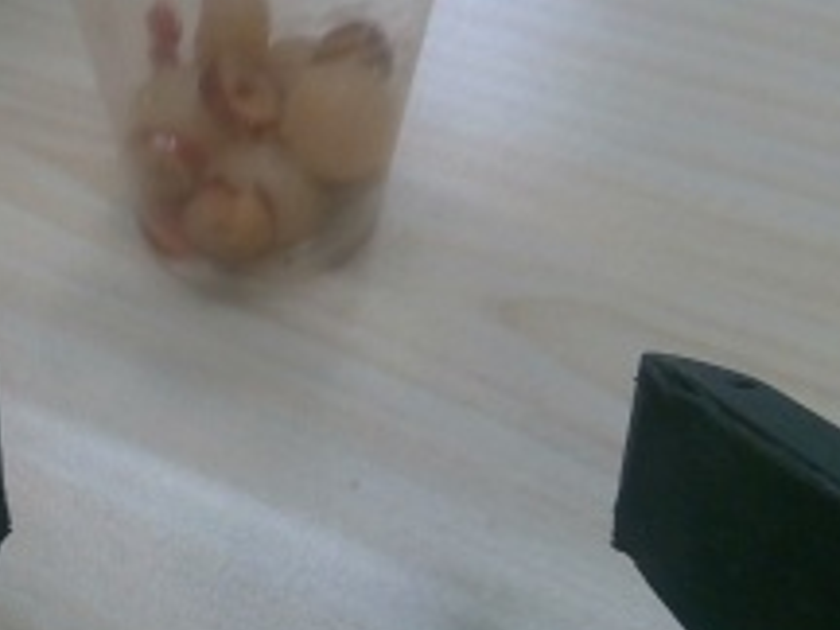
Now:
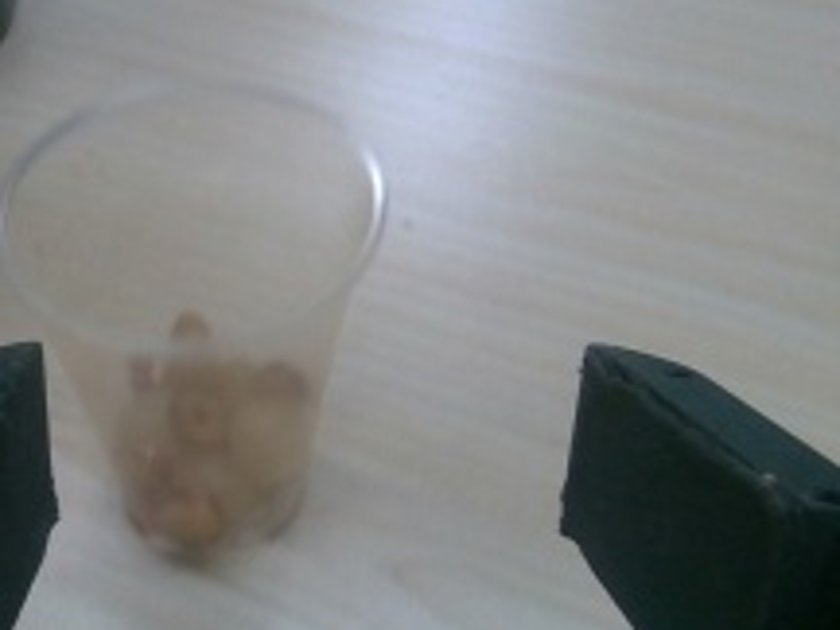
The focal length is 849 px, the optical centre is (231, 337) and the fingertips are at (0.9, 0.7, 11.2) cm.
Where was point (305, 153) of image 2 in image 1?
out of view
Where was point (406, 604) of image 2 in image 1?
[516, 346]
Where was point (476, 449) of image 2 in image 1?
[606, 171]
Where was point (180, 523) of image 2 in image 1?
[215, 225]
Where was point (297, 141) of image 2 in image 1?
out of view
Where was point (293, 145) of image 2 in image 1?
out of view
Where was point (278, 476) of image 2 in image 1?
[351, 170]
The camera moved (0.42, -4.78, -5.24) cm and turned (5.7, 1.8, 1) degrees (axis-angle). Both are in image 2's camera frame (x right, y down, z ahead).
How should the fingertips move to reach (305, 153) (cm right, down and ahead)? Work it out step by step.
Same point in image 1: out of view, so can't triangulate
Depth by eye ~ 16.8 cm
Right of the camera = (x - centre x) * depth / focal length = (305 - 231) * 16.8 / 849 = 1.5 cm
Down from the camera = (y - centre y) * depth / focal length = (153 - 337) * 16.8 / 849 = -3.6 cm
From the fingertips = (right, down, depth) - fingertips = (1.5, -3.6, 16.8) - (0.9, 0.7, 11.2) = (0.6, -4.3, 5.6) cm
Between the fingers? no
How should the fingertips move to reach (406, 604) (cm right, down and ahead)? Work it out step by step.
Same point in image 1: (516, 346)
Lens distortion: small
Corrected for the turn = (516, 346) rotated by (-5.7, -1.8, -1) degrees = (489, 426)
Parallax in y = 426 - 604 = -178 px
Pixels from centre = 426 - 337 = 89 px
Depth = (focal length * move down - pixels from centre * move ahead) / parallax = (849 * (-4.78) - 89 * (-5.24)) / (-178) = (-4058.22 - (-466.36)) / (-178) = -3591.86 / (-178) = 20.2 cm
Right of the camera = (x - centre x) * depth / focal length = (406 - 231) * 20.2 / 849 = 4.2 cm
Down from the camera = (y - centre y) * depth / focal length = (604 - 337) * 20.2 / 849 = 6.4 cm
From the fingertips = (right, down, depth) - fingertips = (4.2, 6.4, 20.2) - (0.9, 0.7, 11.2) = (3.3, 5.7, 9.0) cm
Between the fingers? no
